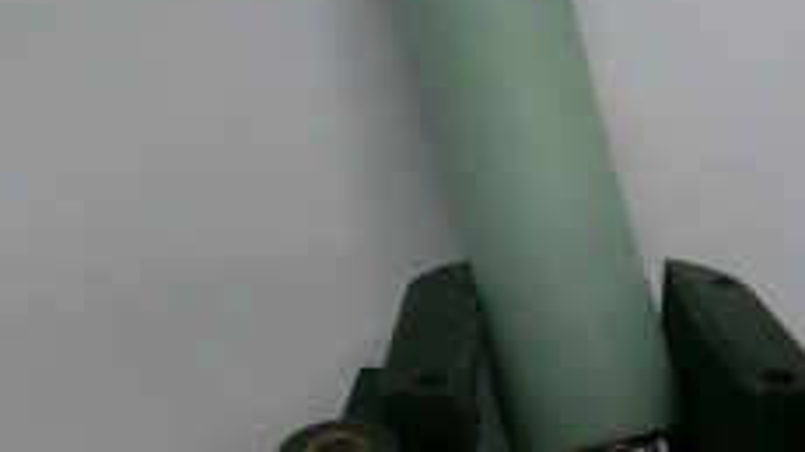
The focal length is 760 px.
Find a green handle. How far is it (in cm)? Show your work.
Position in the image: (586, 380)
Edge pixels: (447, 166), (599, 127)
Size in pixels = √((599 - 447)² + (166 - 127)²) = 157 px
Physical size ≈ 1.9 cm
Distance = focal length · physical size / size in pixels = 760 · 1.9 / 157 = 9.2 cm
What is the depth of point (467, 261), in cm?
10.2
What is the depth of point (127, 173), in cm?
10.9
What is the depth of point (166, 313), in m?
0.105
